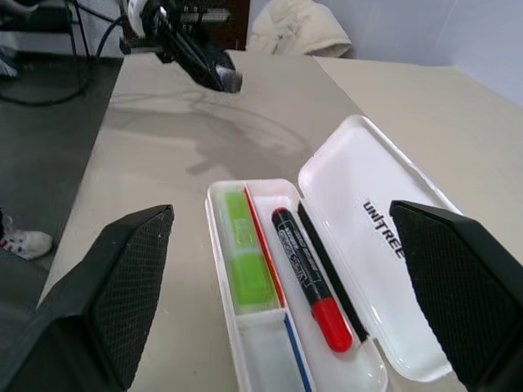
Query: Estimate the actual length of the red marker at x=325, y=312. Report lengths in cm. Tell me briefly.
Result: Around 12.7 centimetres, longest side.
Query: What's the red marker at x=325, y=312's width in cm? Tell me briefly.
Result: The red marker at x=325, y=312: about 1.6 centimetres.
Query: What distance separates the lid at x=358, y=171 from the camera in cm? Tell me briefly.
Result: Estimated at 26.3 centimetres.
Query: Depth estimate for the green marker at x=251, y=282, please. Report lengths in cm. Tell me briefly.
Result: Roughly 23.4 centimetres.
